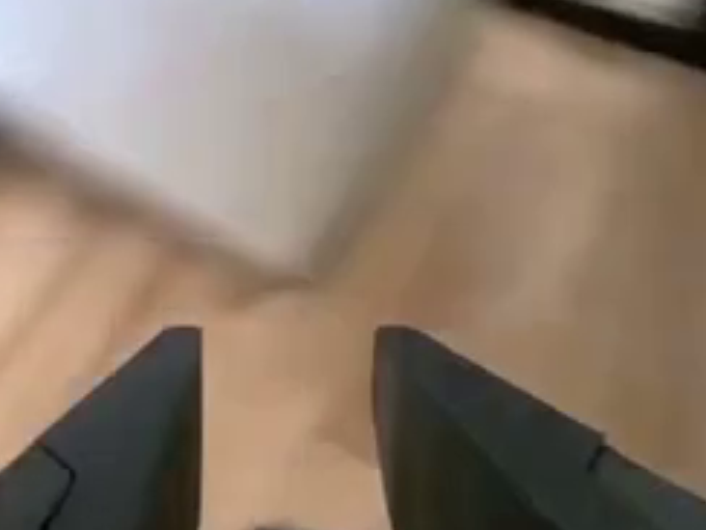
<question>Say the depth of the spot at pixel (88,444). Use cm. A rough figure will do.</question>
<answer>7 cm.</answer>
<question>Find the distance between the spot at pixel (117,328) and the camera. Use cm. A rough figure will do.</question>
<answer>44 cm.</answer>
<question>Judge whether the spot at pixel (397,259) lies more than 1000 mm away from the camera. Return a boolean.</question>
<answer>False</answer>
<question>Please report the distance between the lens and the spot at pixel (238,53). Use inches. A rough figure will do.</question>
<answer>15 in.</answer>
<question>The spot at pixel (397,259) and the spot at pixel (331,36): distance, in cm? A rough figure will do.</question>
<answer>17 cm.</answer>
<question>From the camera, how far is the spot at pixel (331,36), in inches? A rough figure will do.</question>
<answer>14 in.</answer>
